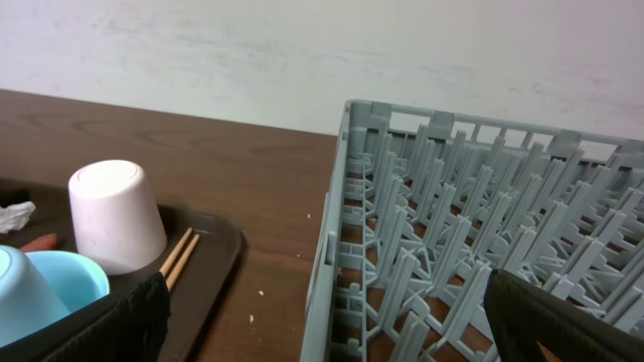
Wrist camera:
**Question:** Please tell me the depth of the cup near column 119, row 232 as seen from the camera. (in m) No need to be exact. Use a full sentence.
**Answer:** Along the camera's viewing axis, the cup near column 119, row 232 is 0.27 metres out.

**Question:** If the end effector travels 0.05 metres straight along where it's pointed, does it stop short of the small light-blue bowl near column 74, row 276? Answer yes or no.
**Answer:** yes

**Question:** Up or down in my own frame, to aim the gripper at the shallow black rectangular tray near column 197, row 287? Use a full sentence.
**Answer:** In the gripper's frame, pointing straight at the shallow black rectangular tray near column 197, row 287 requires the gripper to move down.

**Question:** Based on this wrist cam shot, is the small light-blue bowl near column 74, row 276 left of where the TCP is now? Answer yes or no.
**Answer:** yes

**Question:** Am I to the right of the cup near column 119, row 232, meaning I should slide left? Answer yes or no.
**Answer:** yes

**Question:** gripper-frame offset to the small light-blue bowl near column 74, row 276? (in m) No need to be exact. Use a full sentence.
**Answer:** Measured from the fingertips in the end effector's frame, the small light-blue bowl near column 74, row 276 lies 0.18 metres to the left, 0.09 metres down and 0.12 metres forward.

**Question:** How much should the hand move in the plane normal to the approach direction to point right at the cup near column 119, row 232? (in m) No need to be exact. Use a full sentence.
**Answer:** To line the gripper up with the cup near column 119, row 232 in its own frame, it should move 0.17 metres to the left and 0.08 metres down.

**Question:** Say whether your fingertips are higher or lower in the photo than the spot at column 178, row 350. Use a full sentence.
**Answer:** The fingertips are higher in the photo.

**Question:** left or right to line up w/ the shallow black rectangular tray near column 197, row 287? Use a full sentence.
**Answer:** The lateral correction needed for the shallow black rectangular tray near column 197, row 287 is to the left.

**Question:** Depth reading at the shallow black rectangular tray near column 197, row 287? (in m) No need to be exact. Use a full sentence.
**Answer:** The shallow black rectangular tray near column 197, row 287 sits 0.29 metres from the camera.

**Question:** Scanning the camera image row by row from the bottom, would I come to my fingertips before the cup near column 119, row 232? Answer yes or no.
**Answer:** Yes.

